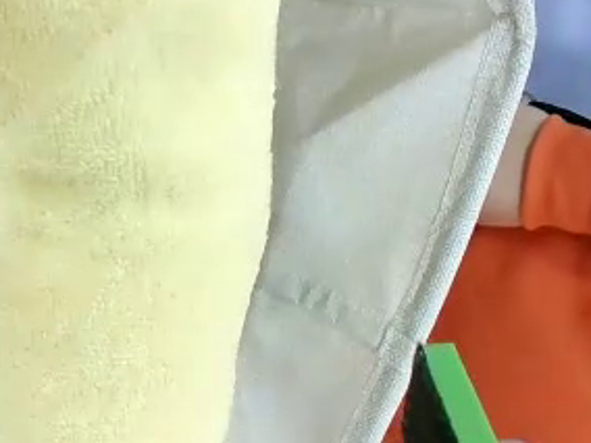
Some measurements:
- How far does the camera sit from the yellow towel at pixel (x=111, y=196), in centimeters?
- The camera is 17.0 centimeters from the yellow towel at pixel (x=111, y=196).
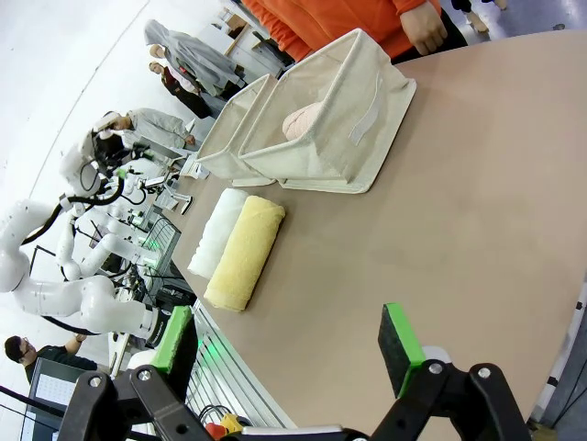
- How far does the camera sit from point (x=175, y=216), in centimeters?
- The camera is 234.2 centimeters from point (x=175, y=216).
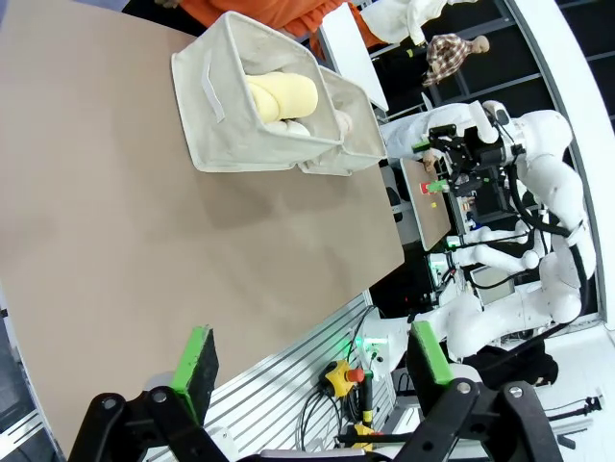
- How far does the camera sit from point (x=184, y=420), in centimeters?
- The camera is 9.6 centimeters from point (x=184, y=420).
